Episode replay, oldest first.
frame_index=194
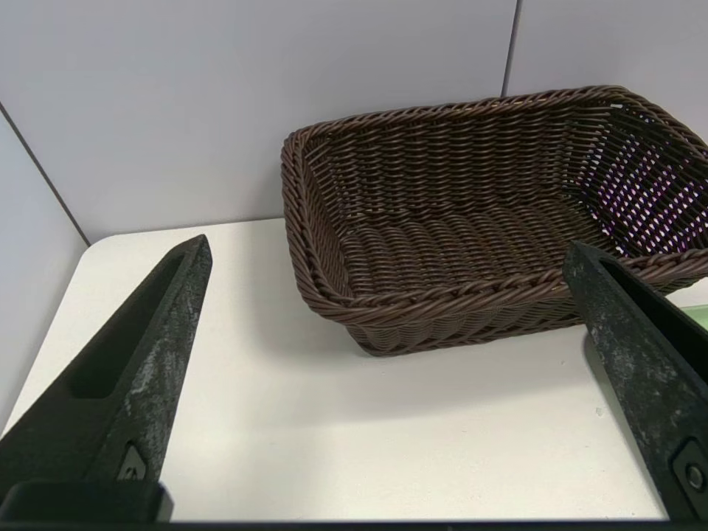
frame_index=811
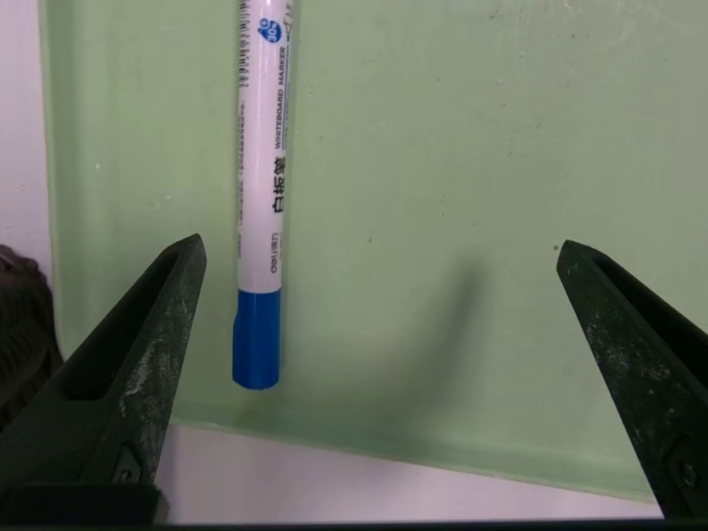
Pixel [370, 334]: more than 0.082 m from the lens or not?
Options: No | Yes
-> Yes
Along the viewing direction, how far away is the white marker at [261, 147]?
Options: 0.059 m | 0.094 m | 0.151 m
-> 0.151 m
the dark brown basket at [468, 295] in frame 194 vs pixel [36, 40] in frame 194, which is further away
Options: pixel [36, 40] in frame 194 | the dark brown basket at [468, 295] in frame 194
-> pixel [36, 40] in frame 194
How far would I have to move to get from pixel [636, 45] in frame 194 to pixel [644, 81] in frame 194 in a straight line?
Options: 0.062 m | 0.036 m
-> 0.036 m
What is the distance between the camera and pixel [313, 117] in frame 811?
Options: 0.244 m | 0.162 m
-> 0.162 m
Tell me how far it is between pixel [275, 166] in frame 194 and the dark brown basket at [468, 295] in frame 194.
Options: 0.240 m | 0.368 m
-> 0.240 m
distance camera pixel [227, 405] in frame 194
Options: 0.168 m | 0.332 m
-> 0.332 m
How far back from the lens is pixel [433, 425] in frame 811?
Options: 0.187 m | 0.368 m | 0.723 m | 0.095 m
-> 0.187 m
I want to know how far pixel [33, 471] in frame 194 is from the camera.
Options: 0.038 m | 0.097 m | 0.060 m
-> 0.060 m
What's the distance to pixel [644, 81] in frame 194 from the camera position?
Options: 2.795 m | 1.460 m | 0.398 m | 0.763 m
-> 0.398 m
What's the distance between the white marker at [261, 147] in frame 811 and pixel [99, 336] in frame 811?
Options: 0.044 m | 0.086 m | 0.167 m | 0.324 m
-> 0.086 m
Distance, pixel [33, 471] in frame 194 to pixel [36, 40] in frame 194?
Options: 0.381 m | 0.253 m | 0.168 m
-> 0.381 m
